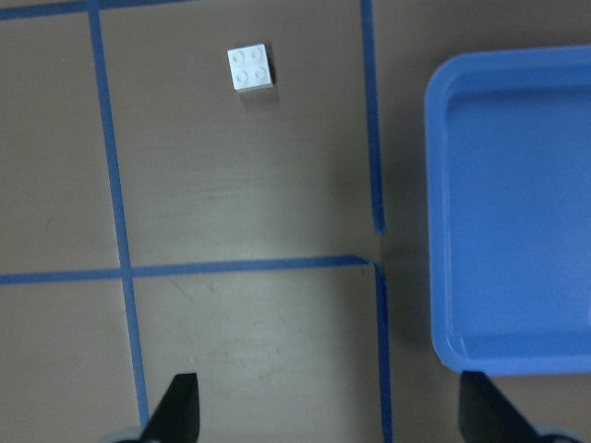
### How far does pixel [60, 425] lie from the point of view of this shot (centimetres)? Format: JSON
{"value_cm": 42.6}

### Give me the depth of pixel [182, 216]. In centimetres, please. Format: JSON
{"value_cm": 39.0}

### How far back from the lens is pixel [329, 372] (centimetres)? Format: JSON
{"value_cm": 40.3}

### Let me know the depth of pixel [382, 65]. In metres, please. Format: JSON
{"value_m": 0.362}

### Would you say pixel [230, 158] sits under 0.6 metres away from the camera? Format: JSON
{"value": true}

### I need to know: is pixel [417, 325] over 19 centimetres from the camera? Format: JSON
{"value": true}

